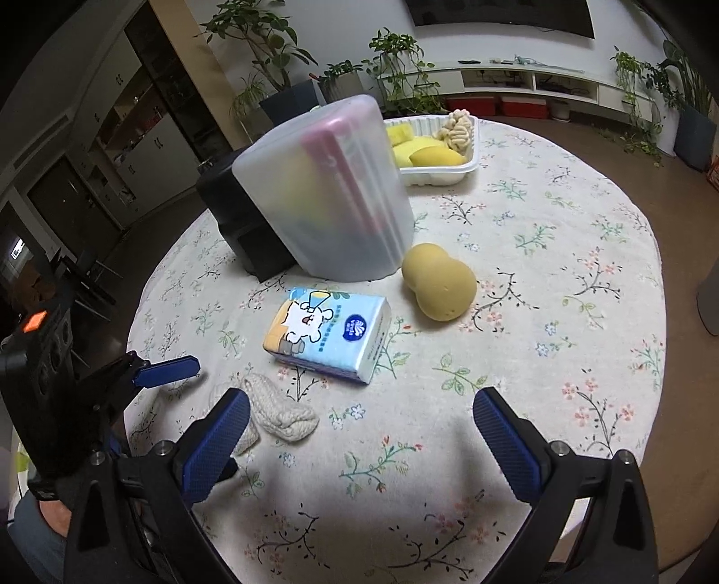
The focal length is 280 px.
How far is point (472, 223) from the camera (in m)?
0.219
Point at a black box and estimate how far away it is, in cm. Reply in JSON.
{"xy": [238, 211], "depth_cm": 21.4}
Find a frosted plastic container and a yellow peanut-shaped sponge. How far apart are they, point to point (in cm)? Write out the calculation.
Frosted plastic container: at (333, 198), depth ≈ 16.2 cm
Yellow peanut-shaped sponge: at (441, 283), depth ≈ 15.3 cm
Difference in the image plane ≈ 8.4 cm
Depth difference = 16.2 − 15.3 = 0.9 cm
Distance = √(difference in the image plane² + depth difference²) = √(8.4² + 0.9²) = 8.4 cm
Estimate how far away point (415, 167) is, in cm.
24.3
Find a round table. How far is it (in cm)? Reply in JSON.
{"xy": [584, 315], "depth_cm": 14.1}
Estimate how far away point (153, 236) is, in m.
2.172
